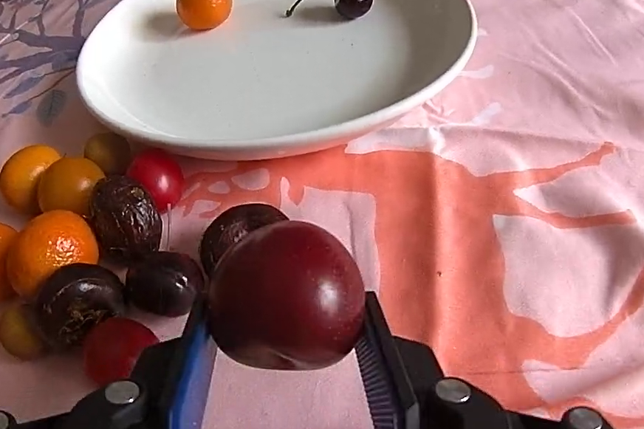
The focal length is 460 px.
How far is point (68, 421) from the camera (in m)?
0.063
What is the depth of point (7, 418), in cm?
6.2
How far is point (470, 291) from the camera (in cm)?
16.8
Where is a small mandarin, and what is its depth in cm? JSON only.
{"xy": [205, 3], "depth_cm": 29.1}
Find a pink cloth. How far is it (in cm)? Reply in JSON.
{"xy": [591, 227], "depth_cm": 17.4}
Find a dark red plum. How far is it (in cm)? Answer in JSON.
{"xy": [289, 297], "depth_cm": 9.8}
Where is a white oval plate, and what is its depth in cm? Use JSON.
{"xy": [163, 108], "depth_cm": 25.9}
